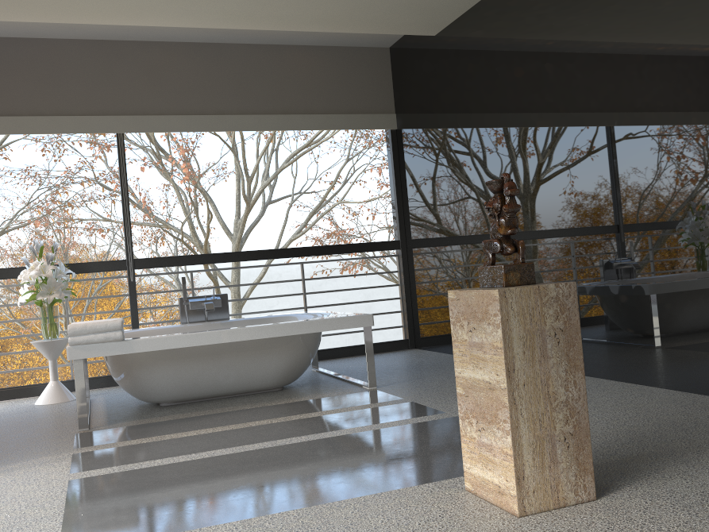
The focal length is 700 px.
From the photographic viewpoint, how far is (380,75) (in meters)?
6.95

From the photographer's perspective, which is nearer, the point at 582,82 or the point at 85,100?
the point at 582,82

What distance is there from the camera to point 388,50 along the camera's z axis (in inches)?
275

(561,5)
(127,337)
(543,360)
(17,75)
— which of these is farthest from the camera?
(17,75)

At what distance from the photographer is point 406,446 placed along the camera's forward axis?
3135 millimetres

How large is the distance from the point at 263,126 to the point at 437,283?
84.9 inches

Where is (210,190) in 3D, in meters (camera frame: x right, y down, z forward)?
(-1.66, -0.87, 8.10)

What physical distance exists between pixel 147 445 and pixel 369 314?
1.77m

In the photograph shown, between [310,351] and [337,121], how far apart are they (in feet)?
8.78

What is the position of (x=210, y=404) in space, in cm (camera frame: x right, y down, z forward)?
(-96, 92, 468)

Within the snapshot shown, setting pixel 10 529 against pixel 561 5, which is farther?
pixel 561 5

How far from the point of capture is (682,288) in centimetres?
379

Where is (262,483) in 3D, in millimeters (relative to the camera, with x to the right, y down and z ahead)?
(-358, 847, 2734)

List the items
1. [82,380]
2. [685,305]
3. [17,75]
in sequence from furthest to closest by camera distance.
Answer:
[17,75]
[82,380]
[685,305]

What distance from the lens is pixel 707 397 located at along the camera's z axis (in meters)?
3.65

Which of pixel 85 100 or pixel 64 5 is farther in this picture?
pixel 85 100

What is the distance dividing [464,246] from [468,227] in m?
0.18

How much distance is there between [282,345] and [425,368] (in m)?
1.30

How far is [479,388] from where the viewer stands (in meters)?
2.31

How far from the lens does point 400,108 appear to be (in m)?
6.87

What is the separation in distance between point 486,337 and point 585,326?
2.53m

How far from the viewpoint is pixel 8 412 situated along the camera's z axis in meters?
5.05

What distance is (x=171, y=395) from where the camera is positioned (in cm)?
468
